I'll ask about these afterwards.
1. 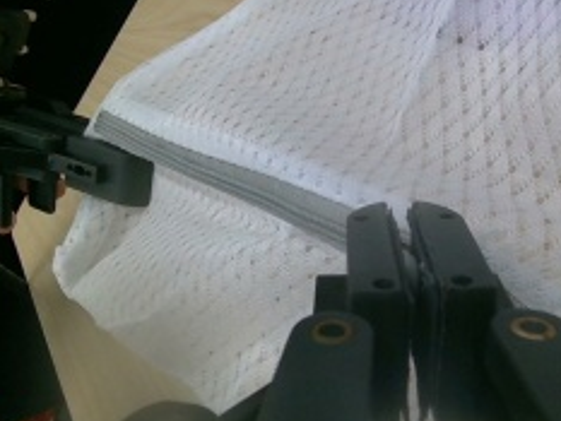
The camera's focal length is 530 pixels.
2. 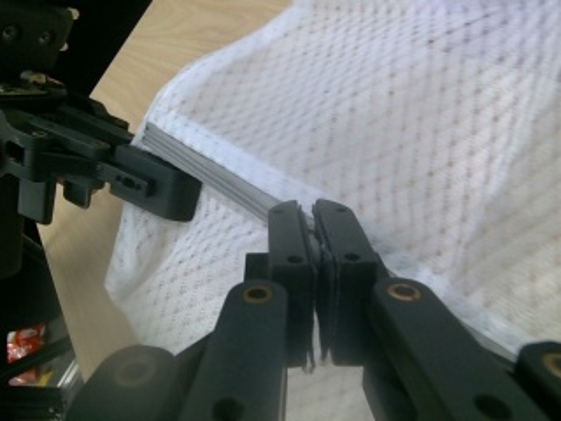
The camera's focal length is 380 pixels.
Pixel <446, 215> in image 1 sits 0.10 meters from the camera.
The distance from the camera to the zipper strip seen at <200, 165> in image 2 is 0.15 meters.
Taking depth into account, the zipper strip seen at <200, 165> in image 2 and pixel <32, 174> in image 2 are 0.06 meters apart.
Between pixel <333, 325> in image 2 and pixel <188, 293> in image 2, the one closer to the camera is pixel <333, 325> in image 2.
